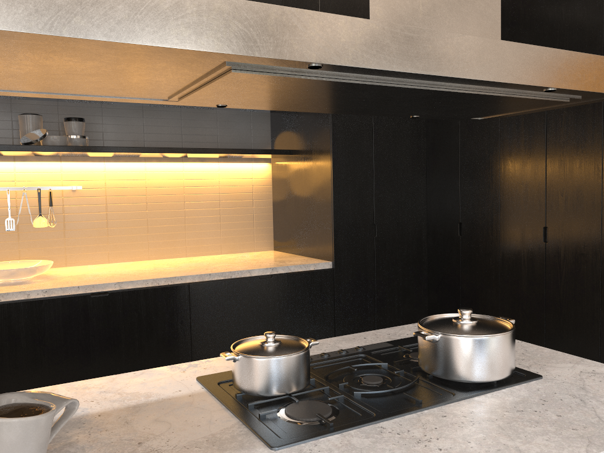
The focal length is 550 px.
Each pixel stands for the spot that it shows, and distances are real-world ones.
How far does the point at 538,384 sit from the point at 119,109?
3675 millimetres

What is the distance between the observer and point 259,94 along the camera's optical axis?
4.06ft

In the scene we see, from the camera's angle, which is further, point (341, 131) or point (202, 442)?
point (341, 131)

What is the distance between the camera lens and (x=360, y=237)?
4.12 meters

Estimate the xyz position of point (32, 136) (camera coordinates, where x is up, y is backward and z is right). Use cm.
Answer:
(61, -366, -181)

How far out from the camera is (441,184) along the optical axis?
14.0 feet

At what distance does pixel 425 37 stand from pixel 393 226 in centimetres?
322

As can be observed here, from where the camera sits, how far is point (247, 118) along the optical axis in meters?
4.72

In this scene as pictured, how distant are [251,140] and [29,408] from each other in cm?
383

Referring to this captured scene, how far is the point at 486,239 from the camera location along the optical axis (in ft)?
12.8

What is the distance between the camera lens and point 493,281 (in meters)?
3.85

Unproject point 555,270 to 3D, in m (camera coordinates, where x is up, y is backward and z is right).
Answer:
(-0.27, -3.42, 1.57)

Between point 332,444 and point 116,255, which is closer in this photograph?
point 332,444

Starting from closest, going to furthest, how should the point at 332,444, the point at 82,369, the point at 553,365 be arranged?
the point at 332,444, the point at 553,365, the point at 82,369

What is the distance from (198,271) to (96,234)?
3.42 feet

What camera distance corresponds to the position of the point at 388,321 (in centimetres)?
428

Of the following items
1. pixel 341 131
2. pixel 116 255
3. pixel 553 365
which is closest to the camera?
pixel 553 365

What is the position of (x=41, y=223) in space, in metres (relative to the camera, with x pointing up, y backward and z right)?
(0.02, -3.96, -1.90)

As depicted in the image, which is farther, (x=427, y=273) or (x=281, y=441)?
(x=427, y=273)

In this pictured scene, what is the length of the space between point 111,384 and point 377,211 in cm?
294

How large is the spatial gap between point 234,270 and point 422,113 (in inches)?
90.9

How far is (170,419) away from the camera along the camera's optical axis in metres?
1.27

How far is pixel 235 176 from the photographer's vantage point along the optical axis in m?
4.69
